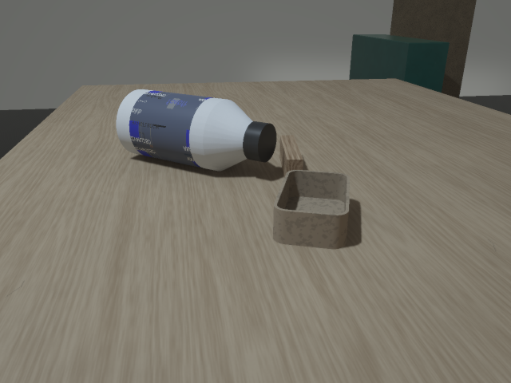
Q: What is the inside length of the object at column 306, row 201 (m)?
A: 0.065
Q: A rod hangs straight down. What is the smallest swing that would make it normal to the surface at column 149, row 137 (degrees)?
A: 85
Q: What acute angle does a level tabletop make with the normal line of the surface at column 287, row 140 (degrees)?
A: 90
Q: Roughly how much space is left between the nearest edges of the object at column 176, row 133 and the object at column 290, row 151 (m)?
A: 0.007
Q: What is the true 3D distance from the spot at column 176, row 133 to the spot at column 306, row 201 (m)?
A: 0.116
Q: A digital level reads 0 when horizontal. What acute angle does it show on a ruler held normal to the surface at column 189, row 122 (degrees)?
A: 30
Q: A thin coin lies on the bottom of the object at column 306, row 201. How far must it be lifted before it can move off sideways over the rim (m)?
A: 0.019
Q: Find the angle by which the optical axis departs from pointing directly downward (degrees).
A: 68
